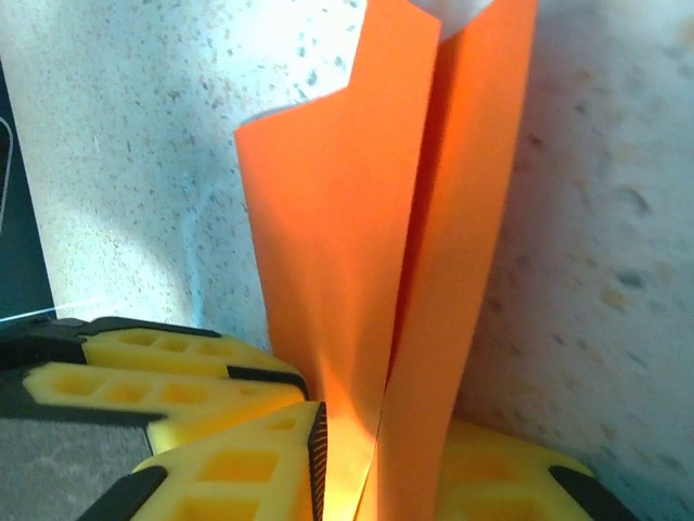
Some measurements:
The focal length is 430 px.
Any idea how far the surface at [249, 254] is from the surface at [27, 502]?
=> 78 mm
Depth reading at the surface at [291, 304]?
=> 118 mm
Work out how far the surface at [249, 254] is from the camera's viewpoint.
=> 133 mm
